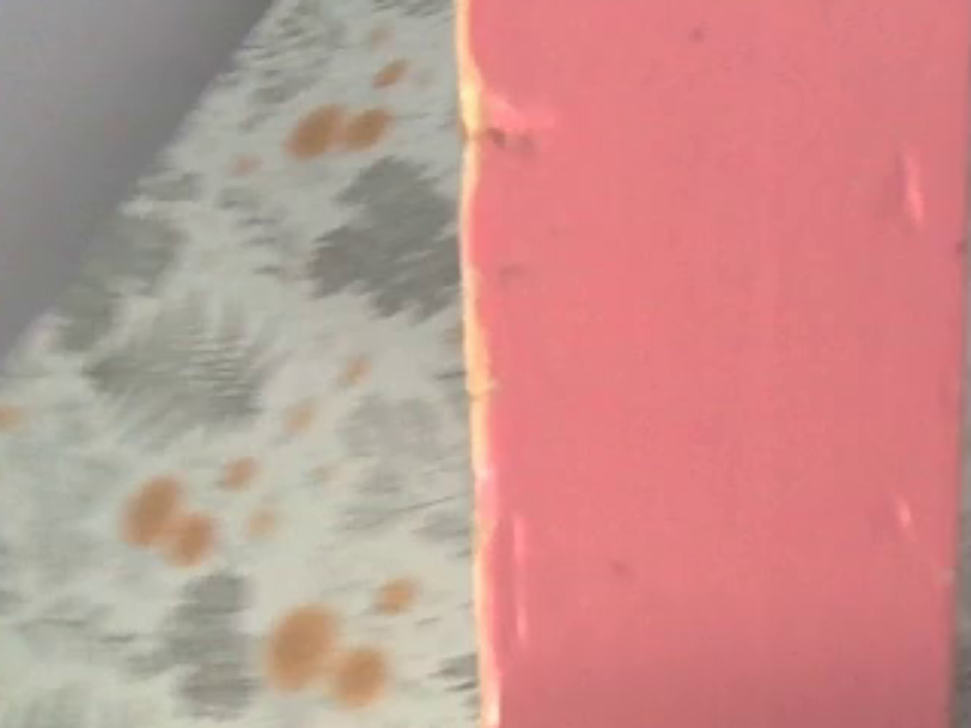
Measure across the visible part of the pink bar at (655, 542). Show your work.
True size ≈ 2.7 cm
Edges: (479, 542), (954, 542)
Size in pixels = 954 − 479 = 475 px
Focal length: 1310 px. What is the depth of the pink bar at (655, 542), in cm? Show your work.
Distance = focal length × true size / size in pixels = 1310 × 2.7 / 475 = 7.4 cm
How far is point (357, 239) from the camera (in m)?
0.684
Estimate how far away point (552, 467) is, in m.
0.072
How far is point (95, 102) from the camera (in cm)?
81.6
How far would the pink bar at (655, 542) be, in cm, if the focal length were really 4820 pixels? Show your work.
Distance = focal length × true size / size in pixels = 4820 × 2.7 / 475 = 27.4 cm
